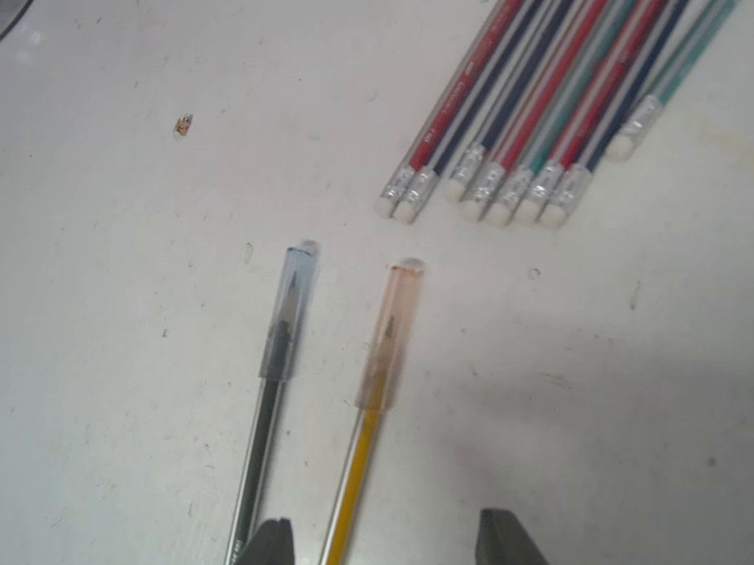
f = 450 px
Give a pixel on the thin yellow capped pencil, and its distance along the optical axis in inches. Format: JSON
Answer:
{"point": [356, 478], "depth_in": 6}
